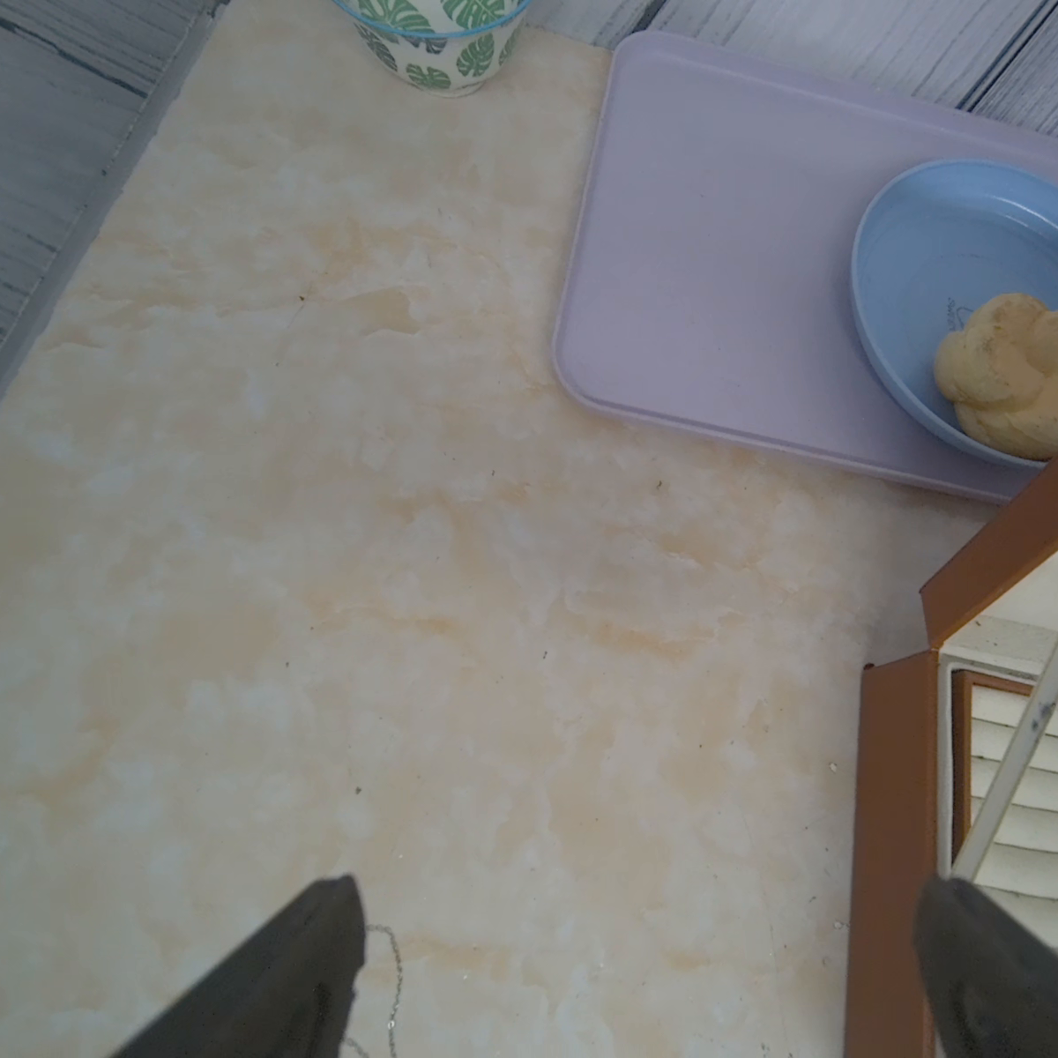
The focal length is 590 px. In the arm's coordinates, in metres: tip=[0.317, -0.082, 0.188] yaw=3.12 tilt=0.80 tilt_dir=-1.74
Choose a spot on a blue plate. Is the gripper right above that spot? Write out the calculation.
Blue plate: pixel (967, 229)
Going straight down, the gripper lands at: (557, 815)
Offset right in the image ≈ 0.247 m
Offset up in the image ≈ 0.322 m
Image right, in the arm's axes = (cos(yaw), sin(yaw)) = (cos(3.12), sin(3.12)) = (-1.000, 0.022)
Image up, in the arm's axes = (-sin(yaw), cos(yaw)) = (-0.022, -1.000)
Move = offset right * image right + offset up * image up = 0.247 * (-1.000, 0.022) + 0.322 * (-0.022, -1.000) = (-0.254, -0.317) m
Target = tip + move = (0.317, -0.082) + (-0.254, -0.317) = (0.063, -0.399) m
Length of the move = sqrt((-0.254)^2 + (-0.317)^2) = 0.406 m
Lined up (within 0.02 m)? 0.406 >= 0.02, so no
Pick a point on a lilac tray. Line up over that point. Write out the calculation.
Lilac tray: pixel (744, 160)
Going straight down, the gripper lands at: (557, 815)
Offset right in the image ≈ 0.105 m
Offset up in the image ≈ 0.361 m
Image right, in the arm's axes = (cos(yaw), sin(yaw)) = (cos(3.12), sin(3.12)) = (-1.000, 0.022)
Image up, in the arm's axes = (-sin(yaw), cos(yaw)) = (-0.022, -1.000)
Move = offset right * image right + offset up * image up = 0.105 * (-1.000, 0.022) + 0.361 * (-0.022, -1.000) = (-0.113, -0.359) m
Target = tip + move = (0.317, -0.082) + (-0.113, -0.359) = (0.204, -0.441) m
Length of the move = sqrt((-0.113)^2 + (-0.359)^2) = 0.376 m
Lined up already (within 0.02 m)? 0.376 >= 0.02, so no
